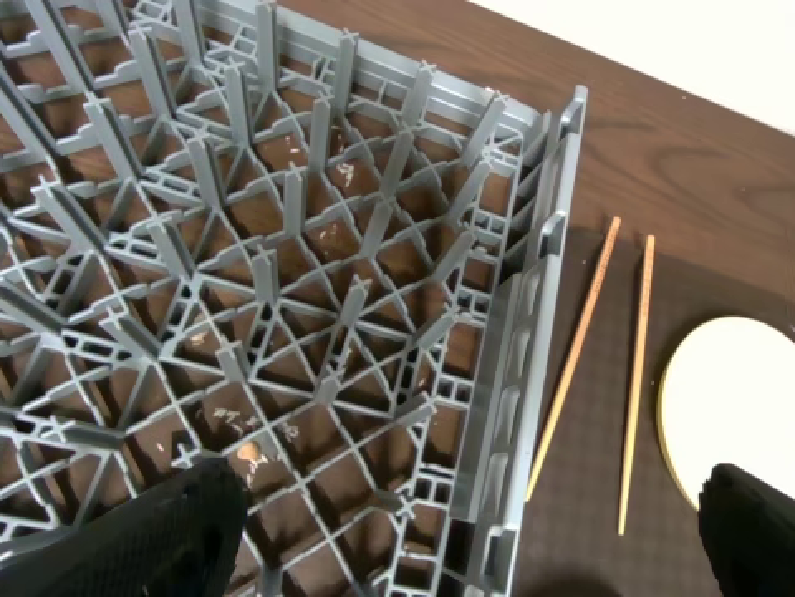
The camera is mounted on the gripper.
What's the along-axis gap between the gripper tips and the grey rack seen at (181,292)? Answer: 231 millimetres
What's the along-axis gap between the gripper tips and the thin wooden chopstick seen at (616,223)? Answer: 384 millimetres
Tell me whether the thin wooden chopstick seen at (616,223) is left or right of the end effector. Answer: right
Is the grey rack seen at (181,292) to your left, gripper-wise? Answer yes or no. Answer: yes
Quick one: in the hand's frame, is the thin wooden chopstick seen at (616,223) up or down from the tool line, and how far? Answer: down: 76 millimetres
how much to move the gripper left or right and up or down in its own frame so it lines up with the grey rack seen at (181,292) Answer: left: 181 millimetres and down: 72 millimetres
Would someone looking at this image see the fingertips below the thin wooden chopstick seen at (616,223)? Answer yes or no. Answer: yes
